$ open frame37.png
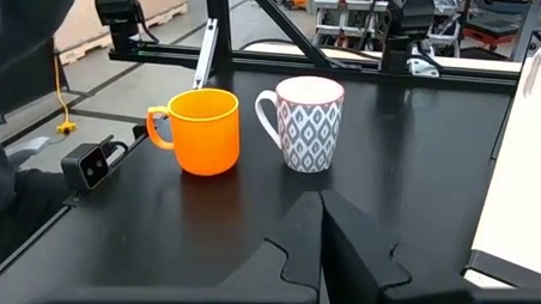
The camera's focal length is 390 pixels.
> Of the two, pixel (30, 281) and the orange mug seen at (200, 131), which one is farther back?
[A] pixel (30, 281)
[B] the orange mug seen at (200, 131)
B
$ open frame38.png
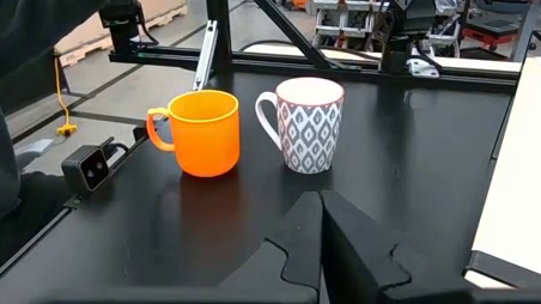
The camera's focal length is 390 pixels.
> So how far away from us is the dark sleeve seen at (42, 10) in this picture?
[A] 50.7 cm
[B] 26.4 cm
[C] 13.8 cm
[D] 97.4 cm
A
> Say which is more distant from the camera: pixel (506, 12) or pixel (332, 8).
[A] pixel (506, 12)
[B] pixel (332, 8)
A
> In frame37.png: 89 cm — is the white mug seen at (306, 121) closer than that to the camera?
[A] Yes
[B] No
A
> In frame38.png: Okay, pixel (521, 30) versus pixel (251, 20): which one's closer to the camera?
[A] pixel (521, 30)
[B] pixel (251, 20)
A
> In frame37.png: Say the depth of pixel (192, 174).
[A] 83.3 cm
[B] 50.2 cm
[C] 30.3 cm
B
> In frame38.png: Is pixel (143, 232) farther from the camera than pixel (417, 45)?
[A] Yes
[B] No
B
